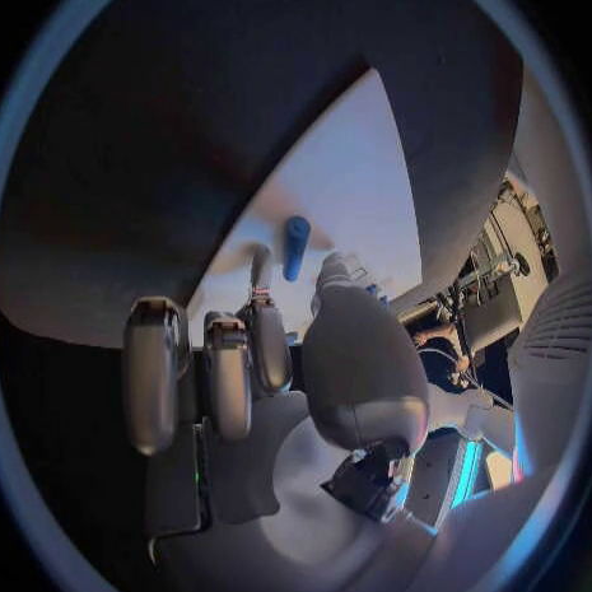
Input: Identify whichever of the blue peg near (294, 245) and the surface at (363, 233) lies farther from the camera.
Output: My answer is the surface at (363, 233).
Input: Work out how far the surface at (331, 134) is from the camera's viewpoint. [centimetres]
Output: Estimated at 6.6 centimetres.
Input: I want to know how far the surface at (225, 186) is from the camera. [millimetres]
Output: 78 millimetres.
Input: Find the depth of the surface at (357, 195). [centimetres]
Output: About 10.0 centimetres.
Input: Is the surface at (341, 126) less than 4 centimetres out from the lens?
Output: no
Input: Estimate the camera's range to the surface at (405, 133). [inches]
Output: About 2.7 inches.
